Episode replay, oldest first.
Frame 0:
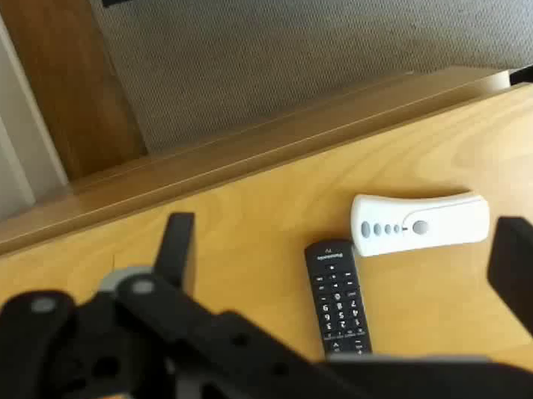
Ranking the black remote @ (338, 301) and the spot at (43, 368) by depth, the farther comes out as the black remote @ (338, 301).
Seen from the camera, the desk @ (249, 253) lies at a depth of 23.2 inches.
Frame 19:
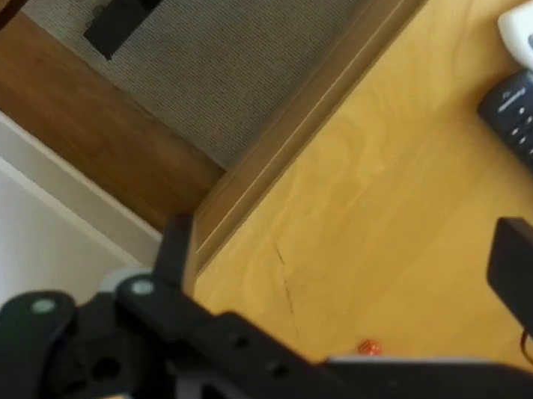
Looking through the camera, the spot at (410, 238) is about 19.9 inches away.
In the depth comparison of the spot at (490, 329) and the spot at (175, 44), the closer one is the spot at (490, 329).
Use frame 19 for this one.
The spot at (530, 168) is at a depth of 18.0 inches.
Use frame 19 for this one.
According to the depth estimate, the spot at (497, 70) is 18.1 inches from the camera.
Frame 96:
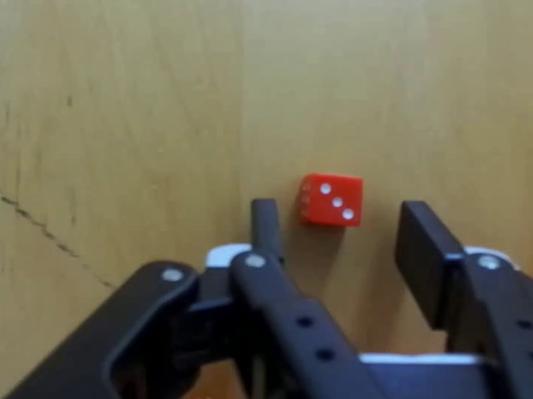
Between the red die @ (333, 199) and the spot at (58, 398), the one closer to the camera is the spot at (58, 398).
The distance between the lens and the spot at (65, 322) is 6.6 inches.
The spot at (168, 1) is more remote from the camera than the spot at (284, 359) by 3.4 inches.
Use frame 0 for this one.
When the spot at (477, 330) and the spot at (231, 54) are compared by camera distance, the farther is the spot at (231, 54).
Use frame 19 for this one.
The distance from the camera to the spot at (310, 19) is 46.9 inches.
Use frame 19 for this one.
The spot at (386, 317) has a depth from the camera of 20.8 inches.
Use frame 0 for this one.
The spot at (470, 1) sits 49.4 inches from the camera.
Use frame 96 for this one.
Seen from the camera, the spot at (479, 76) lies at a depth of 7.3 inches.
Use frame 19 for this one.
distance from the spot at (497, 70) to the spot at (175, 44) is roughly 34.9 inches
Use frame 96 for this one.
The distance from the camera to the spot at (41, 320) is 6.5 inches.
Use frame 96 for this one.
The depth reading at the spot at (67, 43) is 6.7 inches.
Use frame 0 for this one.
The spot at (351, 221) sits 21.9 inches from the camera.
